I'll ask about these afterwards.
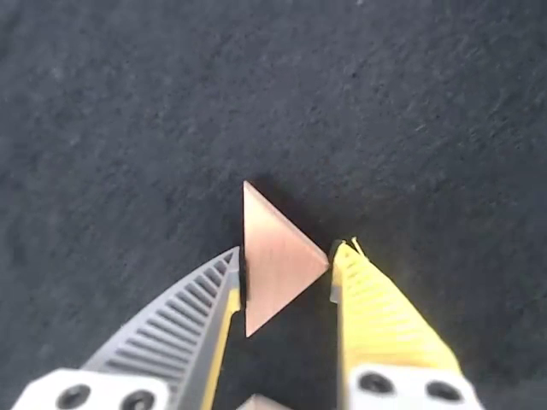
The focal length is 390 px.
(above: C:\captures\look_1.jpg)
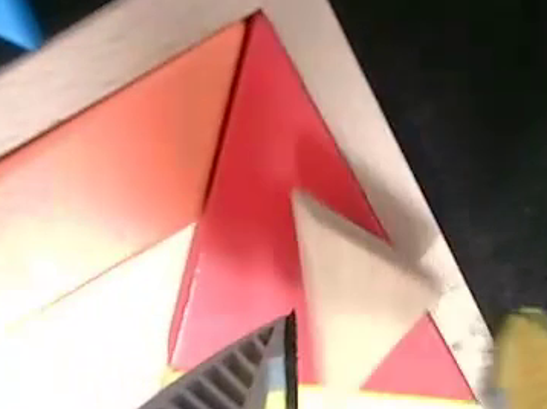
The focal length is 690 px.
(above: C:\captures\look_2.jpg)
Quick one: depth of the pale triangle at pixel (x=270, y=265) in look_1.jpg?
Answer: The depth is 0.117 m.
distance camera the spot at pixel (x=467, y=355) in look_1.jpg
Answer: It's about 0.146 m away.
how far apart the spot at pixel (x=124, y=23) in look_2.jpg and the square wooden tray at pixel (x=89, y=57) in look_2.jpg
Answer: Just about 0.008 m.
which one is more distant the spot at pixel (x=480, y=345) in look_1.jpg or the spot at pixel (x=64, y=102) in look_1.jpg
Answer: The spot at pixel (x=480, y=345) in look_1.jpg.
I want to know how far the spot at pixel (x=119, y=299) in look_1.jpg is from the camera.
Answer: 0.131 m or so.
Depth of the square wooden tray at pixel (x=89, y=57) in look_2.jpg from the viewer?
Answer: Looks like 0.112 m.
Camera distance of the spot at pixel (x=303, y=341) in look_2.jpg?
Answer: Roughly 0.142 m from the viewpoint.
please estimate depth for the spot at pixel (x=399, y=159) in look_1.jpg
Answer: Maybe 0.116 m.
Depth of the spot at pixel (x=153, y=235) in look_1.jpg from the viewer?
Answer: Somewhere near 0.123 m.
